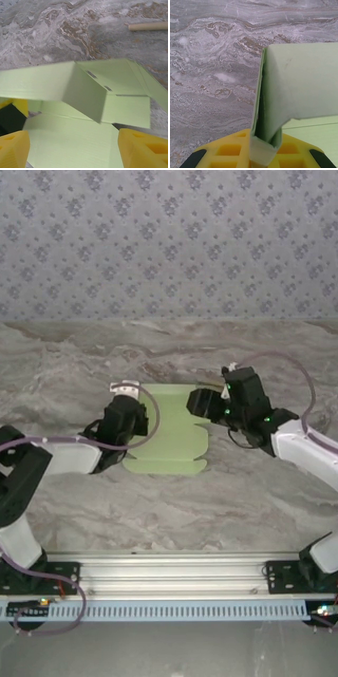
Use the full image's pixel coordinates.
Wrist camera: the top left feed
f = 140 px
Looking down the gripper's axis, how far ahead of the tips is the thin tan wooden stick at (x=158, y=25)? I need it in mm. No need to be exact. Answer in JSON.
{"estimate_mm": 151}
What left/right and up/down correction puts the thin tan wooden stick at (x=158, y=25) dead ahead of the jaws? I need it in mm. No need to be exact. Answer in JSON. Count right and up as positive.
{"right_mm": 126, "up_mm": 61}
Distance of the sheet at (x=75, y=141) from the gripper fingertips? I need it in mm. No need to be exact. Answer in JSON.
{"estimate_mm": 136}
